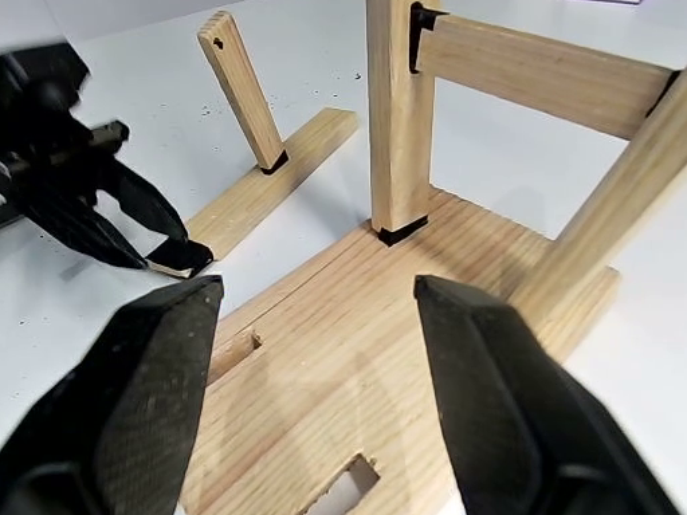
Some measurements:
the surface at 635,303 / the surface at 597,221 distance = 11 cm
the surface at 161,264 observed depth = 28 cm
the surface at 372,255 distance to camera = 25 cm
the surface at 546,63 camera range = 16 cm
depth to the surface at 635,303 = 23 cm
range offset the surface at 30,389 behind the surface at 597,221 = 7 cm
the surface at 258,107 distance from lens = 30 cm
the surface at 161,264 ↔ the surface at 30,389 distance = 10 cm
